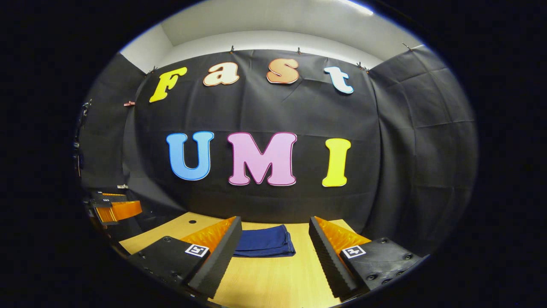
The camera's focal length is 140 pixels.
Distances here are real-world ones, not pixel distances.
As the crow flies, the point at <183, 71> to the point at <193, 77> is 19cm.
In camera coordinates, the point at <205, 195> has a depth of 71cm.
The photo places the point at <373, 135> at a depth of 72cm.
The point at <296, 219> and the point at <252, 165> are 46cm apart.
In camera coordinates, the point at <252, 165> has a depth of 69cm.
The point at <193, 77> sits 66cm from the camera.
